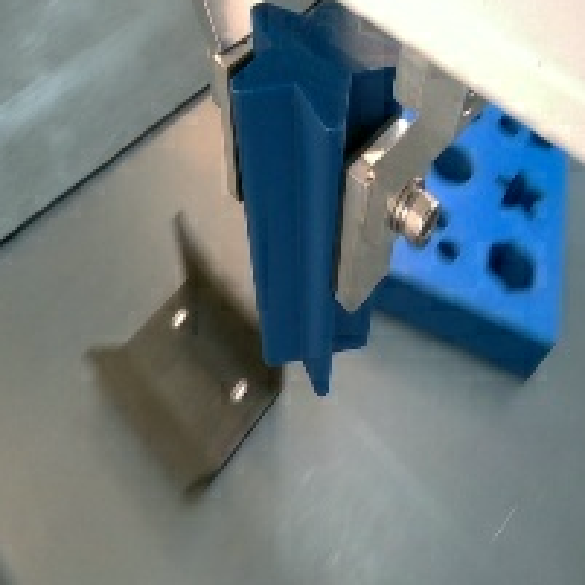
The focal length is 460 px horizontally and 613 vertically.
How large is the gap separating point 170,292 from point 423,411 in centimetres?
24.1

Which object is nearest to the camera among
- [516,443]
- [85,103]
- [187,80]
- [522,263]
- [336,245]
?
[336,245]

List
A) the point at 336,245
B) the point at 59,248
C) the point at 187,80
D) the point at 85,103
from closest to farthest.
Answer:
the point at 336,245 < the point at 59,248 < the point at 85,103 < the point at 187,80

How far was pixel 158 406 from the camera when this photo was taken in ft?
1.174

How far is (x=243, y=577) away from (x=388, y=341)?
195 millimetres

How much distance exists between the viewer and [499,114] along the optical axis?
1.571 feet

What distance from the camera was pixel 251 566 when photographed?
325 mm

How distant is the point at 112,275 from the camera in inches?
16.80

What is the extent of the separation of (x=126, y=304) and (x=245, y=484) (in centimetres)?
16.9

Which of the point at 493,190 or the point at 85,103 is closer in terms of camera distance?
the point at 493,190

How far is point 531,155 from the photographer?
45.6 centimetres

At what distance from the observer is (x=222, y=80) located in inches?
5.12

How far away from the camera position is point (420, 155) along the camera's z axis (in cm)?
10.0

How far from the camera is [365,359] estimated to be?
0.403m

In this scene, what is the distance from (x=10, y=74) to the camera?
0.433 metres

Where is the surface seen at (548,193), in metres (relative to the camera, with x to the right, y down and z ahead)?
(0.242, -0.070, 0.434)

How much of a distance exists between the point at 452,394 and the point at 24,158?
0.437 meters

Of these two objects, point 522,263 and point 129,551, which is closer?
point 129,551

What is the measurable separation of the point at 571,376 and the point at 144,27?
1.666ft

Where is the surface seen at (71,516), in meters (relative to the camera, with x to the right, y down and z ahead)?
(-0.167, 0.127, 0.332)

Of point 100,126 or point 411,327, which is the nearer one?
point 411,327

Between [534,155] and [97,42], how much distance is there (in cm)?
45.6

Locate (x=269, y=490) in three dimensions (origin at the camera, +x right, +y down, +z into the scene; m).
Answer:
(-0.018, 0.116, 0.349)
